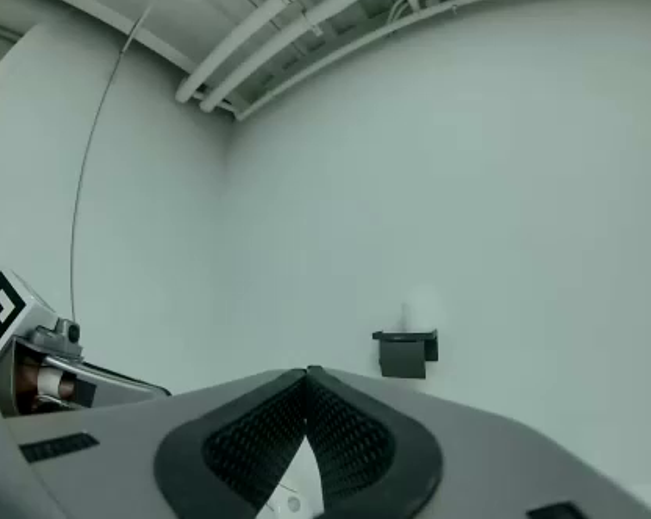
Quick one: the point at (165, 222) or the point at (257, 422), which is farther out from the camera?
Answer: I think the point at (165, 222).
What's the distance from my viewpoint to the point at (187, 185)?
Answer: Close to 1255 millimetres.
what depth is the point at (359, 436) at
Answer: Close to 72 millimetres.
